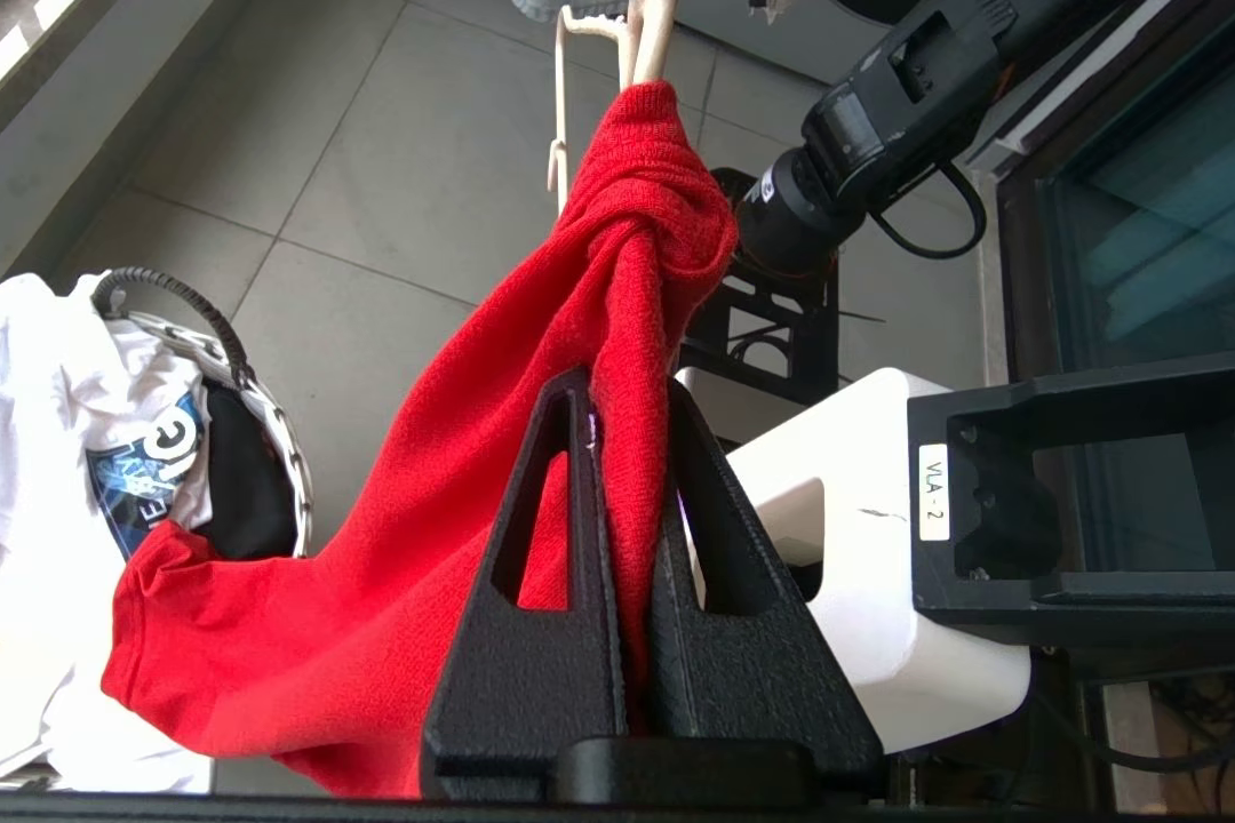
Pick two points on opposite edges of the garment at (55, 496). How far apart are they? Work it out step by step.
True size ≈ 36.8 cm
Opposite edges: (55, 296), (57, 769)
Apparent size = √((57 − 55)² + (769 − 296)²) = 473 px
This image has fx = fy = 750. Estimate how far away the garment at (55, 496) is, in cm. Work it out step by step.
Depth = focal length × true size ÷ apparent size = 750 × 36.8 ÷ 473 = 58.4 cm
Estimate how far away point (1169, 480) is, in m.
1.140
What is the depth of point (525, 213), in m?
1.250
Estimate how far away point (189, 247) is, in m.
1.058
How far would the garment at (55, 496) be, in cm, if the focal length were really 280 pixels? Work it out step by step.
Depth = focal length × true size ÷ apparent size = 280 × 36.8 ÷ 473 = 21.8 cm
